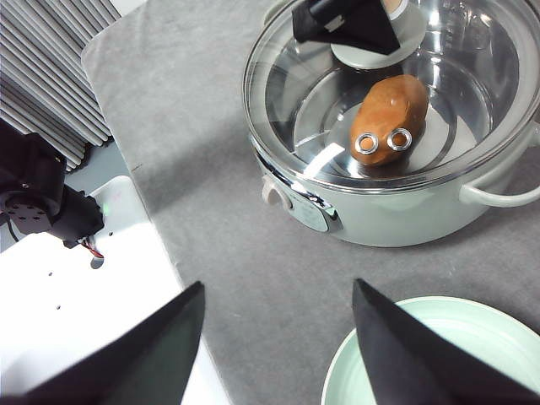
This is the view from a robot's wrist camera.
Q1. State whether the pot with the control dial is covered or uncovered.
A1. The pot is covered with a clear glass lid.

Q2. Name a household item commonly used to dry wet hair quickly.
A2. A hair dryer

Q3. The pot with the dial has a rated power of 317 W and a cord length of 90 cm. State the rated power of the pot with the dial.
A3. 317 W

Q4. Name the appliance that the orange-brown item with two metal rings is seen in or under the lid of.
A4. The pot with the glass lid

Q5. Please report the distance between the lens and the steamer at pixel (x=396, y=161). Answer in centimeters.
A5. Close to 36.8 cm.

Q6. Estimate depth: the green plate at pixel (x=479, y=332). Answer in centimeters.
A6. Its depth is about 32.6 cm.

Q7. depth from camera for the orange-brown potato at pixel (x=390, y=118)
Answer in centimeters.
A7. Depth: 33.1 cm.

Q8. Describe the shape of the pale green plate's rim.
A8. Round

Q9. Between the orange-brown potato at pixel (x=390, y=118) and the green plate at pixel (x=479, y=332), how far is it in centimeters?
A9. roughly 19.7 cm

